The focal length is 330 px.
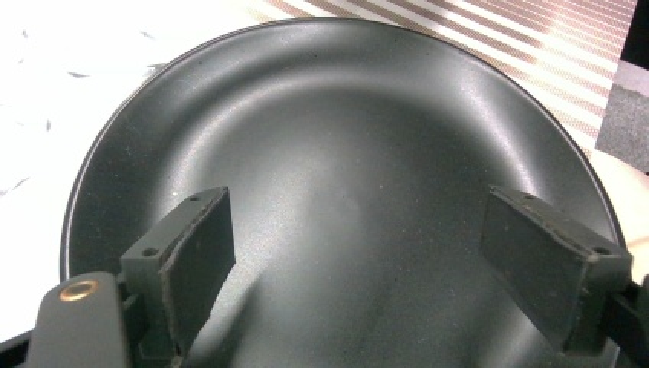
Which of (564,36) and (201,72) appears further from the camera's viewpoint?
(564,36)

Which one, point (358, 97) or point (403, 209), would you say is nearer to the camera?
point (403, 209)

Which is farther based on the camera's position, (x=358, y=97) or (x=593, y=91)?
(x=593, y=91)

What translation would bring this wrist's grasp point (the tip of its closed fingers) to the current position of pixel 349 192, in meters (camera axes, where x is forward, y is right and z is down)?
(0.037, 0.002, -0.004)

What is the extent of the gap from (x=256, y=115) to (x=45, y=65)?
13.8 centimetres

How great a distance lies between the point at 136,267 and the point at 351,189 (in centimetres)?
10.2

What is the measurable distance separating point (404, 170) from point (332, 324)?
0.08 metres

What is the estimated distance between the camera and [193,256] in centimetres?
7.3

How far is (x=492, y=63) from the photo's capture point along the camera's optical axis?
23.8 centimetres

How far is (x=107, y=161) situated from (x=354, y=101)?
0.12m

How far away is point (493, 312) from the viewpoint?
127 millimetres

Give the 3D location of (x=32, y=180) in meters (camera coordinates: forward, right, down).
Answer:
(0.159, -0.141, -0.002)

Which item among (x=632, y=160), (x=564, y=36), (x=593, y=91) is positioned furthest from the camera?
(x=632, y=160)

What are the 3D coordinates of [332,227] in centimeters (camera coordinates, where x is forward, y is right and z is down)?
(14.1, 0.3, 1.8)

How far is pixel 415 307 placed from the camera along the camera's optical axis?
4.98 inches

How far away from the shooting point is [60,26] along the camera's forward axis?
0.709ft

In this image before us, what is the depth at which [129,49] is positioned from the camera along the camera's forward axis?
206 mm

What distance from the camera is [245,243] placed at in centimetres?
13.5

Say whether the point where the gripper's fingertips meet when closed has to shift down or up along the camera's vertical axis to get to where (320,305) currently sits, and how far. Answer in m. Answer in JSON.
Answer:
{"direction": "down", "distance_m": 0.038}

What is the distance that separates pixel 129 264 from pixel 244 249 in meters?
0.07

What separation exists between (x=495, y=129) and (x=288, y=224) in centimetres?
11.5

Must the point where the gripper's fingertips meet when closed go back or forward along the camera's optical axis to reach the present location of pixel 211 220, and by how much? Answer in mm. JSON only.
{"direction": "back", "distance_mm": 30}

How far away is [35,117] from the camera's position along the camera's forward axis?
176 mm

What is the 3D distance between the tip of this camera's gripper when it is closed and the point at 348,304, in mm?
39

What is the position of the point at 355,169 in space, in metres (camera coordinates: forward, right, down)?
(0.157, 0.015, -0.007)

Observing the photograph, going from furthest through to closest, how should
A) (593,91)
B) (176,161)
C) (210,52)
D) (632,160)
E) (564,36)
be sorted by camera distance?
1. (632,160)
2. (564,36)
3. (593,91)
4. (210,52)
5. (176,161)

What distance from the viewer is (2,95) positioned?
0.18 metres
